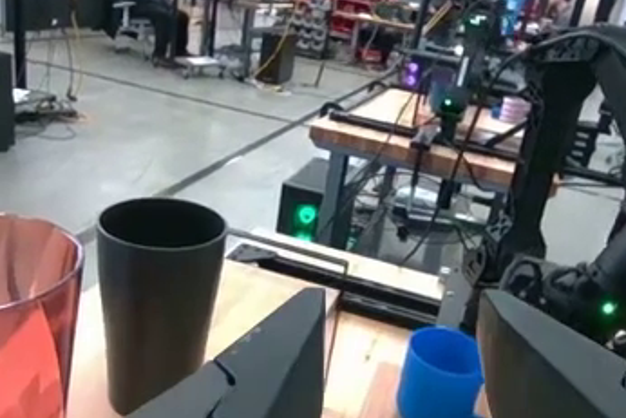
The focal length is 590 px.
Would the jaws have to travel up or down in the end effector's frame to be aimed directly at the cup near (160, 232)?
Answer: down
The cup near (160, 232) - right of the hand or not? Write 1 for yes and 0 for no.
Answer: 0
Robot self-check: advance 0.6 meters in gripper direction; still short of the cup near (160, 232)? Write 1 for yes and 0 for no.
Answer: 0
